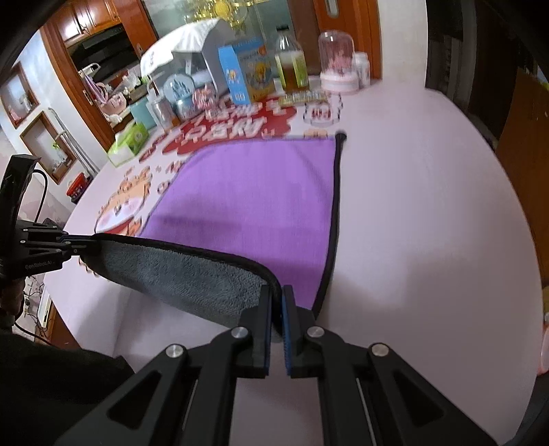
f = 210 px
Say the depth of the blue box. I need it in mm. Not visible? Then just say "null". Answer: ~396 millimetres
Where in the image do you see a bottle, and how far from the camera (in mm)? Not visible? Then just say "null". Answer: (292, 62), 376 millimetres
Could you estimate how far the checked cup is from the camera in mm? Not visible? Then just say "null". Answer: null
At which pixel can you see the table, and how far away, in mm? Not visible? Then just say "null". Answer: (429, 213), 212 millimetres
